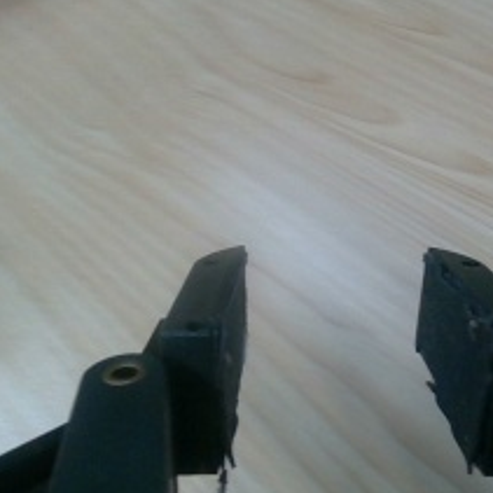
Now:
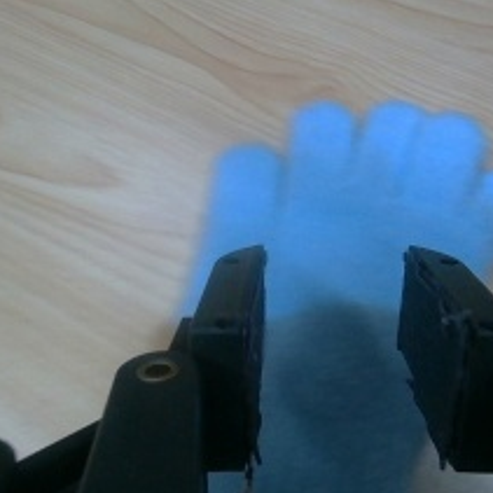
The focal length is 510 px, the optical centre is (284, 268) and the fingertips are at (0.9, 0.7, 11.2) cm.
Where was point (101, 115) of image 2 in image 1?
[474, 125]
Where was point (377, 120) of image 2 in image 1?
out of view
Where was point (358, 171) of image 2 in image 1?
out of view
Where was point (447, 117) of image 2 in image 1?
out of view
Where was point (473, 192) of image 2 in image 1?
out of view
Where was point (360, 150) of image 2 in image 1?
out of view
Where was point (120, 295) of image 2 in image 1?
out of view
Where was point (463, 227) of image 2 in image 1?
out of view
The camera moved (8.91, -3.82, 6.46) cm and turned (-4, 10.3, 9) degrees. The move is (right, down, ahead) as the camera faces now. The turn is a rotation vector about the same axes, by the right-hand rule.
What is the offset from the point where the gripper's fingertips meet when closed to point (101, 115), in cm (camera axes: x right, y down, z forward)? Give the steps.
In image 1: (474, 125)
Lens distortion: small
Corrected for the turn = (474, 125) rotated by (4, -10.3, -9) degrees = (352, 73)
Shift in x = 352 − 101 = 251 px
Pixels from centre = 352 − 284 = 68 px
Depth = (focal length × move right − pixels from centre × move ahead) ÷ shift = (510 × 8.91 − 68 × 6.46) ÷ 251 = (4544.1 − 439.28) ÷ 251 = 4104.82 ÷ 251 = 16.4 cm
Right of the camera = (x − centre x) × depth ÷ focal length = (101 − 284) × 16.4 ÷ 510 = -5.9 cm
Down from the camera = (y − centre y) × depth ÷ focal length = (115 − 268) × 16.4 ÷ 510 = -4.9 cm
From the fingertips = (right, down, depth) − fingertips = (-5.9, -4.9, 16.4) − (0.9, 0.7, 11.2) = (-6.8, -5.6, 5.2) cm
Between the fingers? no
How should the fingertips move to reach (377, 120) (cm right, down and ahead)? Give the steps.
In image 1: out of view, so can't triangulate
Estimated depth ≈ 15.2 cm
Right of the camera = (x − centre x) × depth ÷ focal length = (377 − 284) × 15.2 ÷ 510 = 2.8 cm
Down from the camera = (y − centre y) × depth ÷ focal length = (120 − 268) × 15.2 ÷ 510 = -4.4 cm
From the fingertips = (right, down, depth) − fingertips = (2.8, -4.4, 15.2) − (0.9, 0.7, 11.2) = (1.9, -5.1, 4.0) cm
Between the fingers? no
